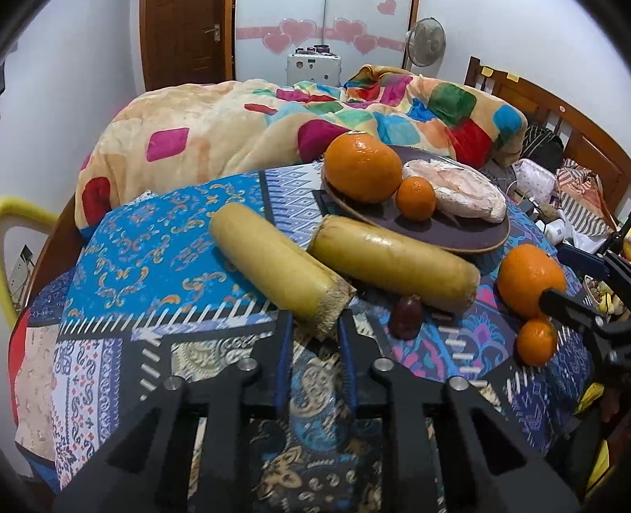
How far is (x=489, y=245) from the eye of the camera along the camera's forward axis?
0.165m

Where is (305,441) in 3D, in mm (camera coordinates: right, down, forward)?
(-5, 87, 92)

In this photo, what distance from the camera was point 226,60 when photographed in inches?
51.54

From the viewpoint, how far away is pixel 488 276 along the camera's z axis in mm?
166

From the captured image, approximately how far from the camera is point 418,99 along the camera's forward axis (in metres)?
0.632

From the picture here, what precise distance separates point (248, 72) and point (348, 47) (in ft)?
2.704

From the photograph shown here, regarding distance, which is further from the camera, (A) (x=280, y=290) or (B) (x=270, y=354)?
(A) (x=280, y=290)

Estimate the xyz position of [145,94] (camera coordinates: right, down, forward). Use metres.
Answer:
(-0.505, -0.479, 0.485)

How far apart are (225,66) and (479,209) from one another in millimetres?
1965

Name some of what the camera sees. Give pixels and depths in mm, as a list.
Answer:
- dark plate (469, 236): 185 mm
- blue patterned cloth (154, 269): 161 mm

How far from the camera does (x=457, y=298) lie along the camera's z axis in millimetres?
124

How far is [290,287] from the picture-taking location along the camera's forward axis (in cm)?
12.3

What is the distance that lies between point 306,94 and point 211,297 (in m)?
0.910

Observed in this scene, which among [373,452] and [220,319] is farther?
[220,319]

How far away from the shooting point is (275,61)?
4.759 feet

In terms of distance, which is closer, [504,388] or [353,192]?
[504,388]

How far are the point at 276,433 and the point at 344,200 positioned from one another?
0.165m

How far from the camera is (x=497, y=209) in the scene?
18.4 centimetres
